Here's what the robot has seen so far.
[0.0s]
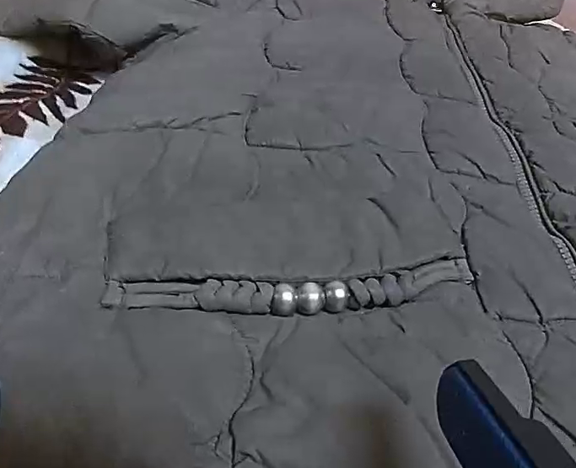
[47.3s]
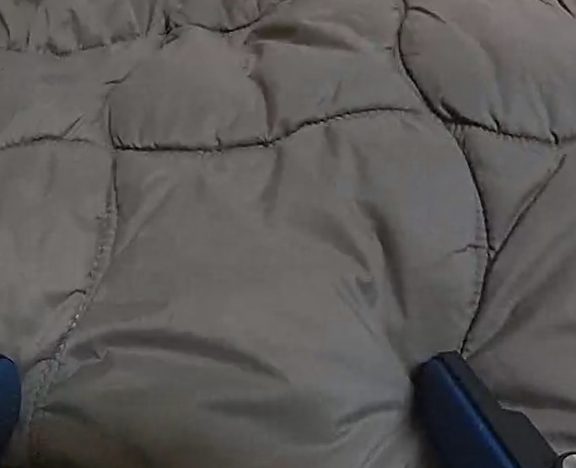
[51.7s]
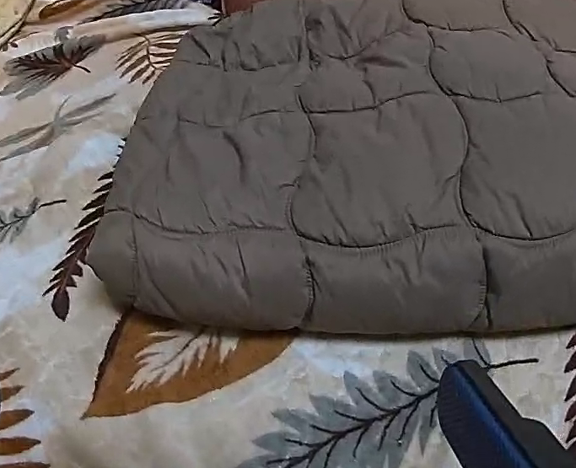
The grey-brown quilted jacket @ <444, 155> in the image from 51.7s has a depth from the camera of 29.2 cm.
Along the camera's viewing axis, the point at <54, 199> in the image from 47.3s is 11.5 cm out.
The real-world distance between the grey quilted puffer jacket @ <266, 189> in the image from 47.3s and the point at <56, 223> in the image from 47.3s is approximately 4.9 cm.
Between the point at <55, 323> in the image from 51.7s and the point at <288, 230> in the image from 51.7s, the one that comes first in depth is the point at <288, 230> in the image from 51.7s.
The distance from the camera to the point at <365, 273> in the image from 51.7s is 27.1 cm.
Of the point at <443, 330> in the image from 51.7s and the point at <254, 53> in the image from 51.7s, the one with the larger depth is the point at <254, 53> in the image from 51.7s.
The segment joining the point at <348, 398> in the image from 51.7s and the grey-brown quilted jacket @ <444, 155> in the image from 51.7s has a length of 14.8 cm.
